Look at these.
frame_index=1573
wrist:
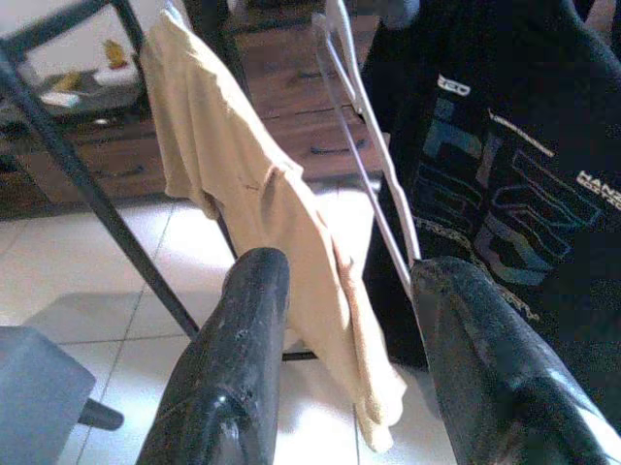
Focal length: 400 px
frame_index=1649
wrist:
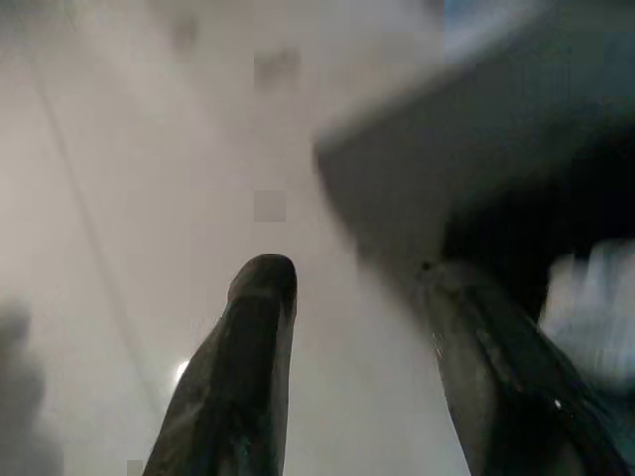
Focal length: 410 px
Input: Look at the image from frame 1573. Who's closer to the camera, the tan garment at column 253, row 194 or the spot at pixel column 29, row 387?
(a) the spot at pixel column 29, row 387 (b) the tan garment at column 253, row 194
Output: b
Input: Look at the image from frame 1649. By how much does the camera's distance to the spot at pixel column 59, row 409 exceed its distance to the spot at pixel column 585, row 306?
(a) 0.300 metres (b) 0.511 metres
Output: b
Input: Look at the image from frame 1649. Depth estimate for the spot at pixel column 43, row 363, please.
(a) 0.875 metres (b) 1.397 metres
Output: a
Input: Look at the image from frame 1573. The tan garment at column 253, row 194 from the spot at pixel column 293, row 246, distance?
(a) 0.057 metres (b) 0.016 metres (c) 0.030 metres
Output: a
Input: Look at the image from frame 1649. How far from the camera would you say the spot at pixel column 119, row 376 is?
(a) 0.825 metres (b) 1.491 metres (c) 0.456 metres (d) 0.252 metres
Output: a
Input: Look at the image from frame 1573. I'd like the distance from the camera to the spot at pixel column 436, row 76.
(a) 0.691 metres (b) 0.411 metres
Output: b
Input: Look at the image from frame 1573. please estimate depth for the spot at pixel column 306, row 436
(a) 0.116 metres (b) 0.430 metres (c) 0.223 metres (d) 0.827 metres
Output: d
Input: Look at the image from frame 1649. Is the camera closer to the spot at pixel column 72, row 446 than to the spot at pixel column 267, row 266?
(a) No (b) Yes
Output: a
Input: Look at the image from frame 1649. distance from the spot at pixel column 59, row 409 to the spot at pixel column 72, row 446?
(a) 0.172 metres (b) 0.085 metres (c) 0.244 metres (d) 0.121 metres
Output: b
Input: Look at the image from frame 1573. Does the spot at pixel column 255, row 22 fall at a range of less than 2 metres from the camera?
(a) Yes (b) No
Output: a
